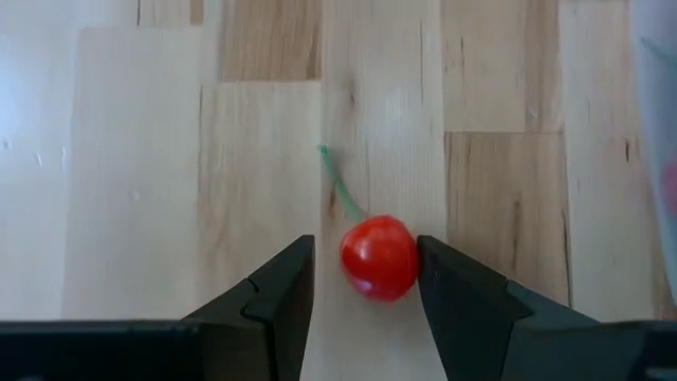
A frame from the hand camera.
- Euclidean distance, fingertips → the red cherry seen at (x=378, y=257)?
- 0.8 centimetres
